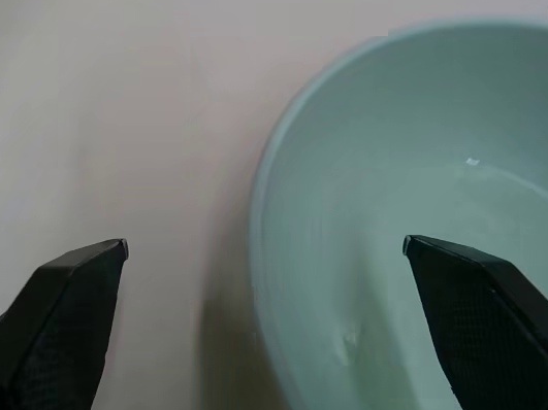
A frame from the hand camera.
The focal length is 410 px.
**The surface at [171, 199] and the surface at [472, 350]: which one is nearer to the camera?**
the surface at [472, 350]

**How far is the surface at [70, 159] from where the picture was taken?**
0.14 metres

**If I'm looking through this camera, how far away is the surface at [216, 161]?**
0.15 metres

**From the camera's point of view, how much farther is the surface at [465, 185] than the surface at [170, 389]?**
0.04 metres

